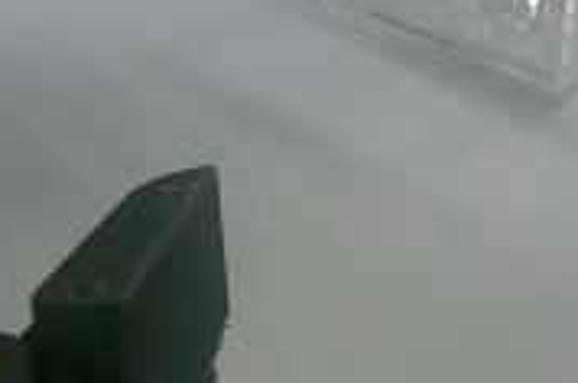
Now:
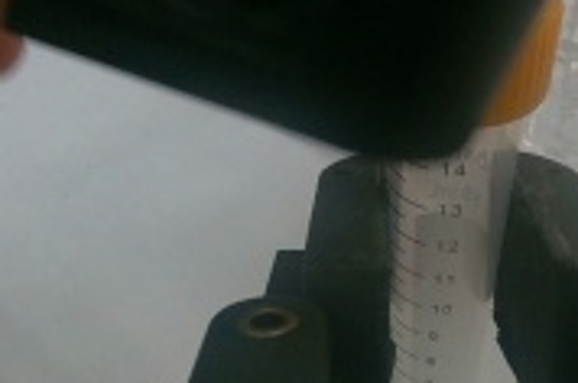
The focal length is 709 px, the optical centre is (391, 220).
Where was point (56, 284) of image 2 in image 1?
[153, 130]
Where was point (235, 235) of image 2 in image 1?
[286, 99]
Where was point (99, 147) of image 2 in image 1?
[181, 39]
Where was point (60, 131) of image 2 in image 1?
[150, 28]
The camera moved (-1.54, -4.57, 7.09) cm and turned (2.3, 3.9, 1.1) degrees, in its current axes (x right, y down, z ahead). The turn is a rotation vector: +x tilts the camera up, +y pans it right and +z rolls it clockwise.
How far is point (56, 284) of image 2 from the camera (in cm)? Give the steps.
In image 1: (153, 130)
Lens distortion: small
Without the rotation = (153, 130) rotated by (-2.3, -3.9, -1.1) degrees = (98, 162)
Disparity in y = 162 - 284 = -122 px
Pixels from centre = 162 - 220 = -58 px
Depth = (focal length * move down - pixels from centre * move ahead) / disparity = (709 * (-4.57) - (-58) * 7.09) / (-122) = (-3240.13 - (-411.22)) / (-122) = -2828.91 / (-122) = 23.2 cm
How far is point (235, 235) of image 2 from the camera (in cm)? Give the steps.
In image 1: (286, 99)
Lens distortion: small
Without the rotation = (286, 99) rotated by (-2.3, -3.9, -1.1) degrees = (235, 129)
Disparity in y = 129 - 235 = -106 px
Pixels from centre = 129 - 220 = -91 px
Depth = (focal length * move down - pixels from centre * move ahead) / disparity = (709 * (-4.57) - (-91) * 7.09) / (-106) = (-3240.13 - (-645.19)) / (-106) = -2594.94 / (-106) = 24.5 cm
